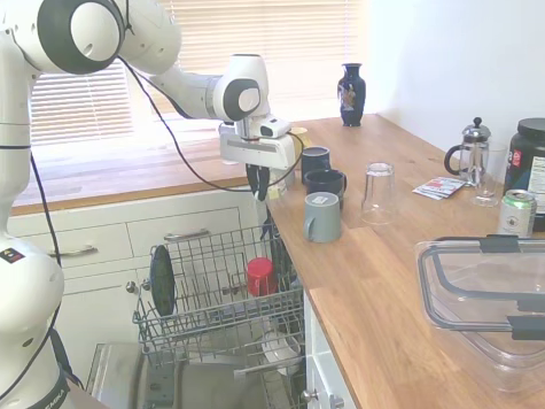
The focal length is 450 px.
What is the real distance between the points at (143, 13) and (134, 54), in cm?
6.5
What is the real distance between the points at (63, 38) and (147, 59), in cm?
19.5
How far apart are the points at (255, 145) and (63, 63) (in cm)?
53.8
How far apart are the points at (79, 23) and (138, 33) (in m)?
0.149
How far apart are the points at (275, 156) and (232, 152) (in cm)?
12.8
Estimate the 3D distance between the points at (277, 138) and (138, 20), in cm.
41.3
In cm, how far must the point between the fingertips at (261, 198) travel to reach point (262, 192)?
2.9
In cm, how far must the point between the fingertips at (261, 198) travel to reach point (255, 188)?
3.1
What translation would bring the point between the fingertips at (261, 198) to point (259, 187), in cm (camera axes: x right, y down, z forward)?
-0.1, -2.6, -2.6
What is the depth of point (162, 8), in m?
0.712
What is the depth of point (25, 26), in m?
0.542
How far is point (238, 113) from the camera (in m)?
0.914
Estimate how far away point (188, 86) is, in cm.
93.8
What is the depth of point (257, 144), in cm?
104.4
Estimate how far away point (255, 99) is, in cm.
94.4
